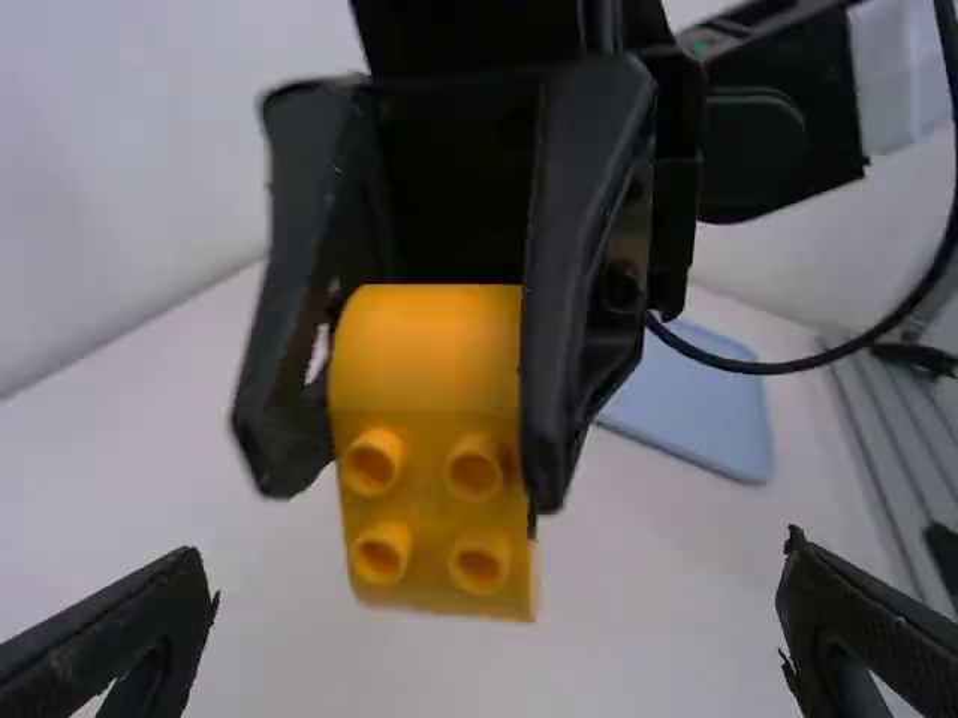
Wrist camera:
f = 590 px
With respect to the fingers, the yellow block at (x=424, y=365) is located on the left.
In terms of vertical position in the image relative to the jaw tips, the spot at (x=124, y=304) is further up.
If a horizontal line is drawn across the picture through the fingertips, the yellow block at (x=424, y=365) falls above it.
